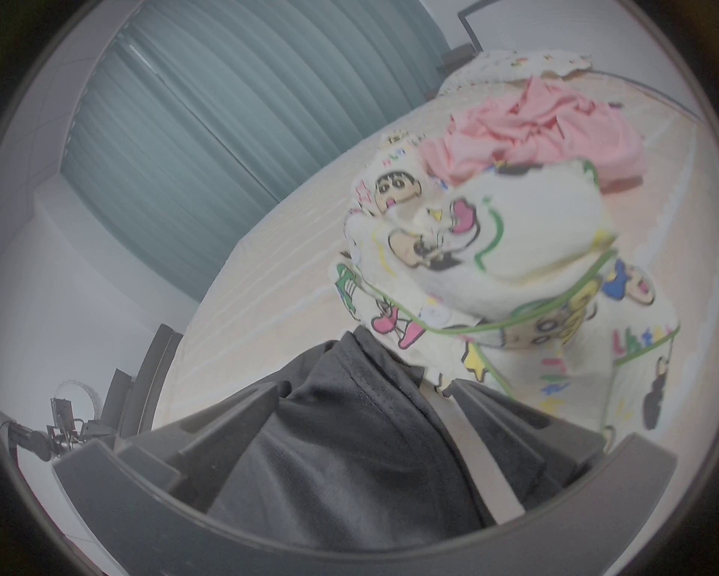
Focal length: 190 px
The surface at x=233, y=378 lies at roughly 9.1in from the camera.
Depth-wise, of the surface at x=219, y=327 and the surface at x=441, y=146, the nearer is the surface at x=441, y=146.
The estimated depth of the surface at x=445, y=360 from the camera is 3.3in.
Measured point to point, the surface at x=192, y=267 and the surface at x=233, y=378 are 82.0in apart.
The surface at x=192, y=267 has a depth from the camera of 63.1in.
